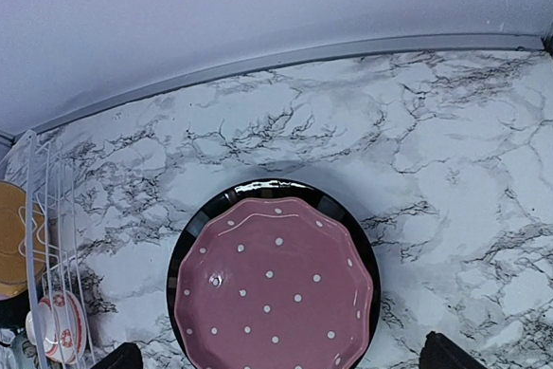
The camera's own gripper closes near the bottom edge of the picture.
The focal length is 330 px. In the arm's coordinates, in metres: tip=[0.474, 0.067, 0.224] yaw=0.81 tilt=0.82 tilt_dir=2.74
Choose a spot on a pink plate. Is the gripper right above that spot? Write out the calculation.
Pink plate: pixel (275, 285)
Spot straight below the gripper: (355, 317)
Error right in the picture ≈ -0.074 m
Error up in the picture ≈ 0.029 m
Picture right, in the arm's axes = (cos(yaw), sin(yaw)) = (cos(0.81), sin(0.81)) = (0.689, 0.724)
Picture up, in the arm's axes = (-sin(yaw), cos(yaw)) = (-0.724, 0.689)
Move = error right * picture right + error up * picture up = -0.074 * (0.689, 0.724) + 0.029 * (-0.724, 0.689) = (-0.072, -0.034) m
Target = tip + move = (0.474, 0.067) + (-0.072, -0.034) = (0.402, 0.033) m
Distance to move = sqrt((-0.072)^2 + (-0.034)^2) = 0.080 m
Lined up (within 0.02 m)? 0.080 >= 0.02, so no
